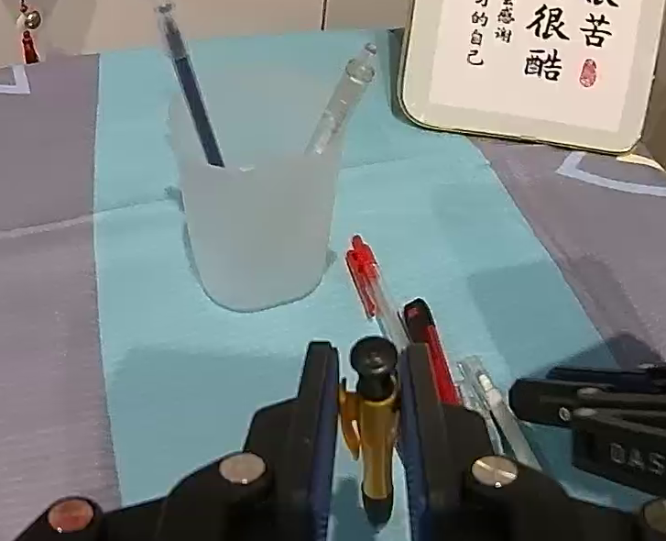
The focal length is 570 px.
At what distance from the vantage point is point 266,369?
0.847ft

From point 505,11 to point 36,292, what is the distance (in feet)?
1.115

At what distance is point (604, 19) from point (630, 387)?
0.276m

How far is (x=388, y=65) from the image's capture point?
42.9cm

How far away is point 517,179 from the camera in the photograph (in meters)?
0.356

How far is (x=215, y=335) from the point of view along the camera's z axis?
266 millimetres

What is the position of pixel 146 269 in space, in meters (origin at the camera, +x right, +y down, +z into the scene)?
(-0.099, 0.000, 0.286)

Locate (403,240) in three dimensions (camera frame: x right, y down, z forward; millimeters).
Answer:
(40, -17, 315)

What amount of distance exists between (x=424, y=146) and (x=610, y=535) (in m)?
0.324

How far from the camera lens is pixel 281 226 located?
0.235m

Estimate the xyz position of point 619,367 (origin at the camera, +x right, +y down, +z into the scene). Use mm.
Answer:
(152, 55, 270)

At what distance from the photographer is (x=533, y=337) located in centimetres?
27.9

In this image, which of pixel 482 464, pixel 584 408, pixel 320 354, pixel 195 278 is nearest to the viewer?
pixel 482 464

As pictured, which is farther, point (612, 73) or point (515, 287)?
point (612, 73)

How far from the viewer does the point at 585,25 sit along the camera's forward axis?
34.0 cm

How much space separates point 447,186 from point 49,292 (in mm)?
243

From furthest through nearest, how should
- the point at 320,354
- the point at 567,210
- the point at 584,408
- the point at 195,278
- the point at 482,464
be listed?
the point at 567,210
the point at 195,278
the point at 584,408
the point at 320,354
the point at 482,464

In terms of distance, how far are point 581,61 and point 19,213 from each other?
1.269 feet

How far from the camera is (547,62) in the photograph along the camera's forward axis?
354mm

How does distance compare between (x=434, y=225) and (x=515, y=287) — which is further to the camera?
(x=434, y=225)

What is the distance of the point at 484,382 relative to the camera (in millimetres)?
260

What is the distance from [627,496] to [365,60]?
0.738 ft

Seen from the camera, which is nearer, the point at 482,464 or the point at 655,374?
the point at 482,464
